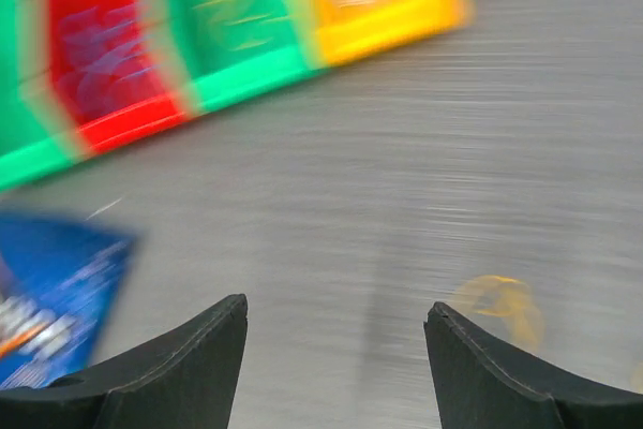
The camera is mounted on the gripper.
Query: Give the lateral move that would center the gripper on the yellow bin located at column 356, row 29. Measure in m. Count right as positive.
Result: +0.013
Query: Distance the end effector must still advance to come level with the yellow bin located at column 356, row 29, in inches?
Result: 11.0
